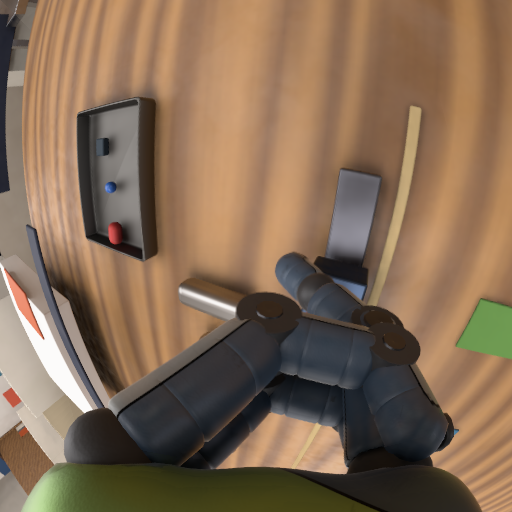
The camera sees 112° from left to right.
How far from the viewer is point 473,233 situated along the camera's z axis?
0.136 m

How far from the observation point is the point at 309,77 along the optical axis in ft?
0.480

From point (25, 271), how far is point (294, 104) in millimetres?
540

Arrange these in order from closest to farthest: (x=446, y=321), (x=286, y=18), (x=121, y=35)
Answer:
(x=286, y=18) < (x=446, y=321) < (x=121, y=35)

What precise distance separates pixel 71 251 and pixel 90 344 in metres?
0.244

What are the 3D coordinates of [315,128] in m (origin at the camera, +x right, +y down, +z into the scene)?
(0.040, -0.086, 0.159)

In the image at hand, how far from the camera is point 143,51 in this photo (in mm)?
185

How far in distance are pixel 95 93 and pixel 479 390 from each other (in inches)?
20.56

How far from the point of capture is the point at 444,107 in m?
0.117

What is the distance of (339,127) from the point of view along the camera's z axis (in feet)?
0.500

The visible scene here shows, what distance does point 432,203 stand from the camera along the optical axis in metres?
0.143

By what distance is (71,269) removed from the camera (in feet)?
1.276

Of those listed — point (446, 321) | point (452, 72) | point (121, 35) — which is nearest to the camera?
point (452, 72)

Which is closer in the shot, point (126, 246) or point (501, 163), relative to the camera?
point (501, 163)

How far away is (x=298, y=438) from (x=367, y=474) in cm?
33.6

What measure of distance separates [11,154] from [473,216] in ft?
9.847

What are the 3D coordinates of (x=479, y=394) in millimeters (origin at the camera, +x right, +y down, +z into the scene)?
(220, 136, 165)

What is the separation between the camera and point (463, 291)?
151mm

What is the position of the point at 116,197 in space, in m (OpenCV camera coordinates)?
(-0.157, -0.066, 0.261)

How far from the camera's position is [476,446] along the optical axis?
0.594ft

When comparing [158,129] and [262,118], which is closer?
[262,118]

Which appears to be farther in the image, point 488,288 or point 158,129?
point 158,129

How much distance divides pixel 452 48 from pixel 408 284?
0.172 m
